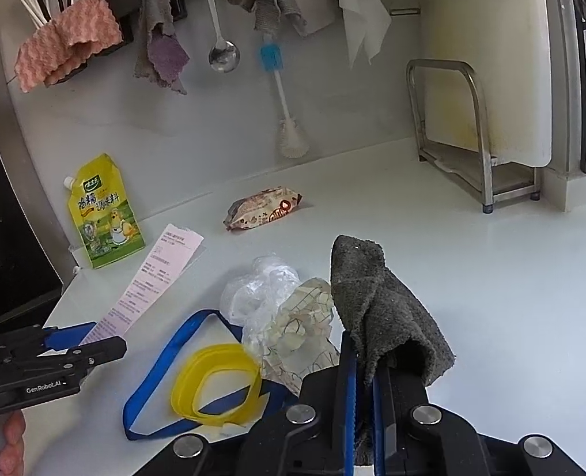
Report the depth value at the spot at pixel (63, 261).
0.571 metres

What depth would a depth sensor at the camera report for the spot at pixel (397, 206)?
0.430 metres

How far is the spot at pixel (256, 177) from me, looking through this camera?
0.570 metres

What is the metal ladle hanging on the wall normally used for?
It is used for scooping and serving soup or other liquids.

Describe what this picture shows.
Black grippers are over a white kitchen counter, one holding a grey cloth and another a printed slip of paper, with plastic wrappers, a yellow ring, a blue strap and a yellow-green pouch on the counter and utensils and cloths hanging along the wall.

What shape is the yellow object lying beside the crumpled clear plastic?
A rounded ring

Which one is less deep in the scene, the spot at pixel (61, 323) or the white countertop at (559, 308)?
the white countertop at (559, 308)

